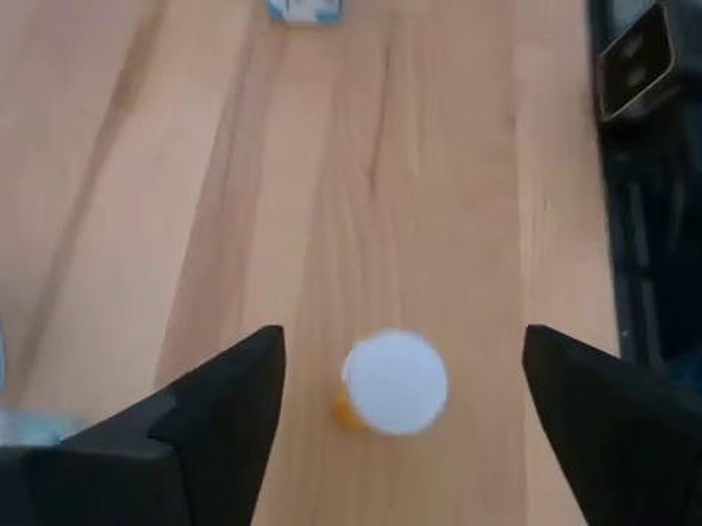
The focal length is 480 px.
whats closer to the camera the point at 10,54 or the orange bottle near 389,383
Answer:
The orange bottle near 389,383 is closer.
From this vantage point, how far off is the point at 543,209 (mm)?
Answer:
217 millimeters from the camera.
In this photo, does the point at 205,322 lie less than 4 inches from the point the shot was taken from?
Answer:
no
